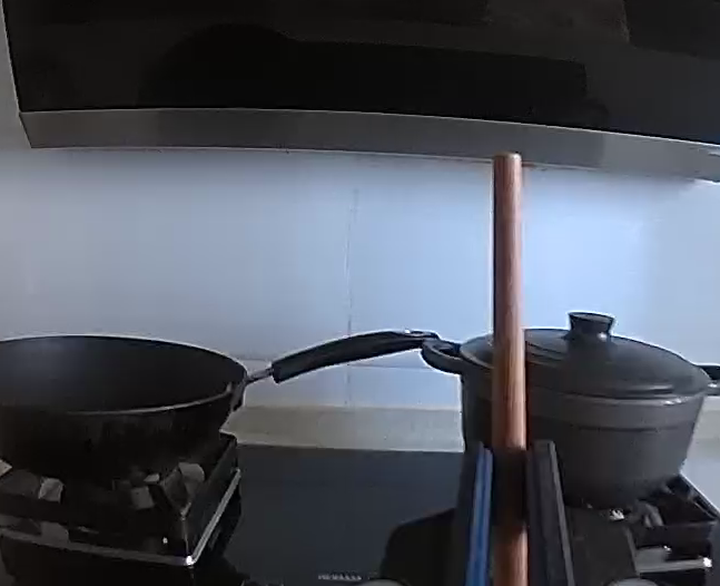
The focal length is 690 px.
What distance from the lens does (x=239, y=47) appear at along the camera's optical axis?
720mm

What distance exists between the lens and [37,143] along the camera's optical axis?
0.807 metres

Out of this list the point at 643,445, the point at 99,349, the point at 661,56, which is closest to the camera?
the point at 643,445

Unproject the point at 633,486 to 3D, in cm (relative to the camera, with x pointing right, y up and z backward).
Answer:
(22.7, -16.6, -53.3)

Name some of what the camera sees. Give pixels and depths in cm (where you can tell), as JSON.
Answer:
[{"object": "upright brown wooden chopstick", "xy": [508, 343]}, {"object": "wok", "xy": [90, 387], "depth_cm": 71.8}, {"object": "lidded black pot", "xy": [584, 411], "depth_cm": 51.1}, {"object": "black hob", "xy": [90, 565], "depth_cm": 54.9}]

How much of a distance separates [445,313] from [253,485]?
339 millimetres

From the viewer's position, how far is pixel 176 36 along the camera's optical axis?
715 millimetres

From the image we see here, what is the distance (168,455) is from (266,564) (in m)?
0.128

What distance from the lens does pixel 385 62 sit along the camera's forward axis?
28.32 inches

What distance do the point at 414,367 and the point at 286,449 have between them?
20.4 cm

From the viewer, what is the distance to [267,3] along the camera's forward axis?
0.687m

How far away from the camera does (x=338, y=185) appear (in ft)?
2.902

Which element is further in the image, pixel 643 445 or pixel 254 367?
pixel 254 367

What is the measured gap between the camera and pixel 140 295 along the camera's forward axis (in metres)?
0.920

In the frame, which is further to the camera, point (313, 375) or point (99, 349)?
point (313, 375)

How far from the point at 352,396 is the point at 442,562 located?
32.93 inches

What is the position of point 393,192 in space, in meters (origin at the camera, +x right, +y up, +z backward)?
(0.041, 0.130, -0.882)

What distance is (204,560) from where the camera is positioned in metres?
0.574
